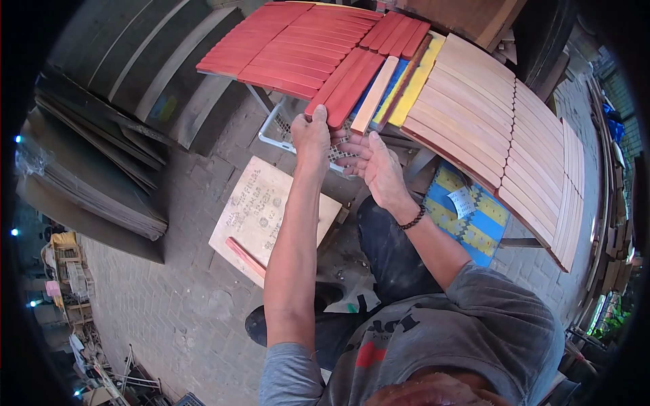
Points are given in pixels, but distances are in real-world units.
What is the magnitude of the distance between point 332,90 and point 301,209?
0.24 m

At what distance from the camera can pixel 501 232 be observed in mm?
617

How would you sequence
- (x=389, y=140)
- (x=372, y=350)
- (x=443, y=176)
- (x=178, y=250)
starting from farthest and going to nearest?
(x=178, y=250) > (x=389, y=140) > (x=443, y=176) > (x=372, y=350)

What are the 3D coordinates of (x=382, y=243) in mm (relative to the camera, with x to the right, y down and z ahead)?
(111, 85, 436)

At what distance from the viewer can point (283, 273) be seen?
282mm

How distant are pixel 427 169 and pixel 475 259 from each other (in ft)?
1.33

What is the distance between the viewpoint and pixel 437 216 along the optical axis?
2.213 feet

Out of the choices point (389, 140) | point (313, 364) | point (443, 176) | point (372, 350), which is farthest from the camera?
point (389, 140)

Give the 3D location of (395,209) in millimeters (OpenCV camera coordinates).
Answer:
(112, 9, 349)

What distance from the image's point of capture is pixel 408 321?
278 millimetres

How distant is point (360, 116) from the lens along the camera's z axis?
1.139 feet

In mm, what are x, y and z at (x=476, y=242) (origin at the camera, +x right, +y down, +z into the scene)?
(549, 144, 639)

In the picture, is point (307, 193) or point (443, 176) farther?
point (443, 176)

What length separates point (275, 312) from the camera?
0.871 ft

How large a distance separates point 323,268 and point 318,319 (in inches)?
15.80

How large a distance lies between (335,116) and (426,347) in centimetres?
38.4

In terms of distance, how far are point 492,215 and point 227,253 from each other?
0.96m

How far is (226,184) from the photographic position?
39.23 inches

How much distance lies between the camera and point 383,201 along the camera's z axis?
35.8 cm

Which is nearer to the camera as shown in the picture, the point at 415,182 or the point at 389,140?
the point at 415,182

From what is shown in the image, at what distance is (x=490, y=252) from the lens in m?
0.62

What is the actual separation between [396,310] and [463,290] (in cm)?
16.2

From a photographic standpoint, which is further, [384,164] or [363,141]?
[363,141]
